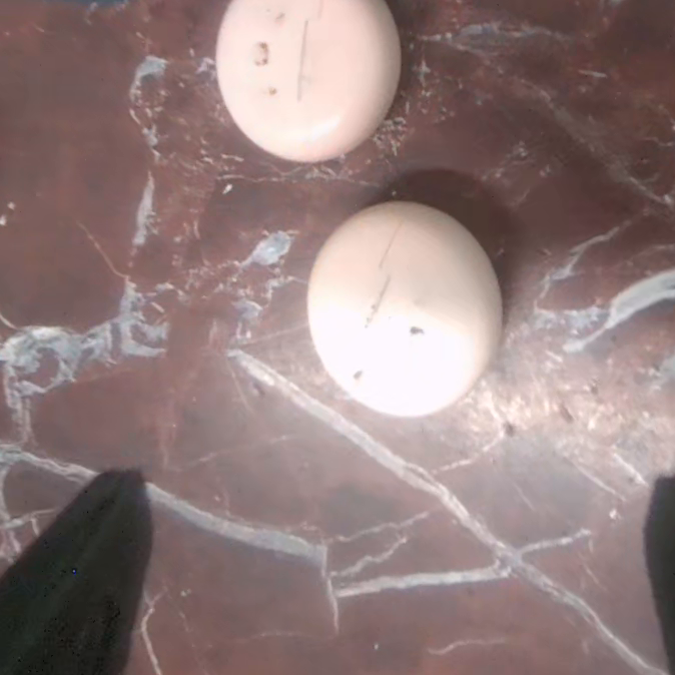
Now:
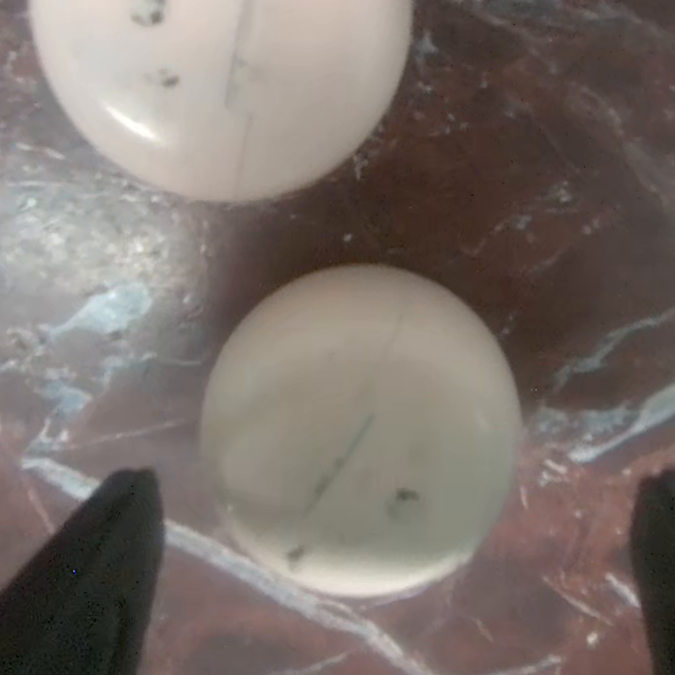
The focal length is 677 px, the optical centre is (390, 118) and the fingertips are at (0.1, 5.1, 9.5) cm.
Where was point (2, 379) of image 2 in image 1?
[216, 297]
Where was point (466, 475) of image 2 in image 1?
[454, 318]
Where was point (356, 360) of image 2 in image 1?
[376, 242]
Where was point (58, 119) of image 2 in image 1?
[240, 138]
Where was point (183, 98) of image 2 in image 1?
[279, 100]
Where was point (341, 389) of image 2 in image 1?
[369, 260]
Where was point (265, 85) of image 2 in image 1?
[317, 87]
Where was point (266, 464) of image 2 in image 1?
[333, 314]
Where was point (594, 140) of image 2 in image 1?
[535, 112]
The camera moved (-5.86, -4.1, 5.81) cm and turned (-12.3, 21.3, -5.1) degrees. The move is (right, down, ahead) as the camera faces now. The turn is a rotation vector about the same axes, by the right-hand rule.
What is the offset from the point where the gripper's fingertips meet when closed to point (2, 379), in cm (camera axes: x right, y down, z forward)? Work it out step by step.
In image 1: (216, 297)
Lens distortion: small
With the camera's turn undone = (216, 297) rotated by (12.3, -21.3, 5.1) degrees = (-97, 135)
Shift in y = 135 - 379 = -244 px
Pixels from centre = 135 - 118 = 17 px
Depth = (focal length * move down - pixels from centre * move ahead) / shift = (677 * (-4.1) - 17 * 5.81) / (-244) = (-2775.7 - 98.77) / (-244) = -2874.47 / (-244) = 11.8 cm
Right of the camera: about -6.8 cm
Down from the camera: about 4.3 cm
Offset = (right, down, depth) - fingertips = (-6.8, 4.3, 11.8) - (0.1, 5.1, 9.5) = (-6.9, -0.8, 2.3) cm
If I closed now, would that point be between the fingertips? no
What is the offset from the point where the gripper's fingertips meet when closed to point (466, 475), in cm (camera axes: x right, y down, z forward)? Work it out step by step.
In image 1: (454, 318)
Lens distortion: small
With the camera's turn undone = (454, 318) rotated by (12.3, -21.3, 5.1) degrees = (187, 164)
Shift in y = 164 - 475 = -311 px
Pixels from centre = 164 - 118 = 46 px
Depth = (focal length * move down - pixels from centre * move ahead) / shift = (677 * (-4.1) - 46 * 5.81) / (-311) = (-2775.7 - 267.26) / (-311) = -3042.96 / (-311) = 9.8 cm
Right of the camera: about 1.1 cm
Down from the camera: about 4.8 cm
Offset = (right, down, depth) - fingertips = (1.1, 4.8, 9.8) - (0.1, 5.1, 9.5) = (1.0, -0.3, 0.3) cm
If I closed now, would that point be between the fingertips? yes
